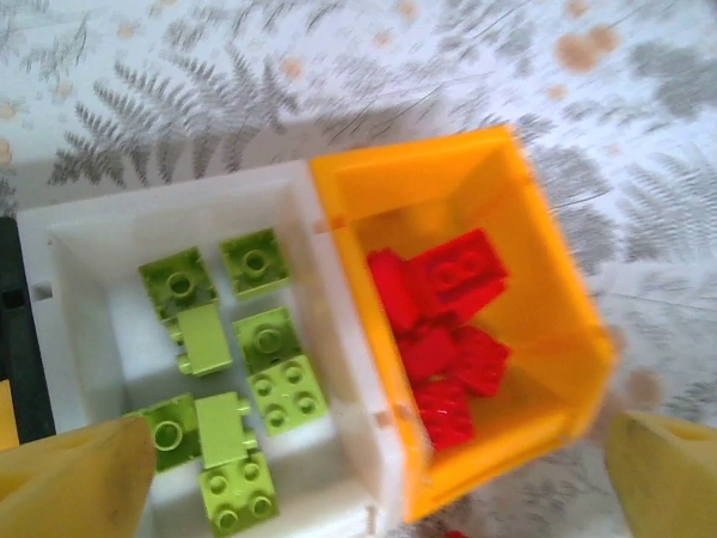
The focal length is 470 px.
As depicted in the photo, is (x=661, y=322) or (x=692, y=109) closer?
(x=661, y=322)

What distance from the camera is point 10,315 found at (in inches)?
6.86

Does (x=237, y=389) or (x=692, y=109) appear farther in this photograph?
(x=692, y=109)

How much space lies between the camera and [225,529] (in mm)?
217

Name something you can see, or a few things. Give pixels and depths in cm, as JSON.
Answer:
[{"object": "white bin", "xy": [342, 325], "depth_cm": 20.3}]

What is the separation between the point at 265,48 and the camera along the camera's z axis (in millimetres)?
328

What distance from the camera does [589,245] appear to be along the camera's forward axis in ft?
1.13

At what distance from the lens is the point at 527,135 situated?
36.0cm

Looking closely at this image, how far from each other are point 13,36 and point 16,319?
21.5 centimetres

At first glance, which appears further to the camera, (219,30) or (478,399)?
(219,30)

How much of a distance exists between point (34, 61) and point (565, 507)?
42.6 cm

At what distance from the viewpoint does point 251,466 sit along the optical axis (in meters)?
0.23

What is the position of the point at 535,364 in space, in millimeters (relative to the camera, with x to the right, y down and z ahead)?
(109, 58, 283)

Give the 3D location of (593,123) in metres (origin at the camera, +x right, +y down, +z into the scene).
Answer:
(0.196, -0.121, 0.381)

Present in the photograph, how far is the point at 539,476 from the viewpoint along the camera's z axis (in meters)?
0.28

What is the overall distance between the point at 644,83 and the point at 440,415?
370mm

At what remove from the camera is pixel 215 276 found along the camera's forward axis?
270 mm

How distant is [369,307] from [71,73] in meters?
0.24
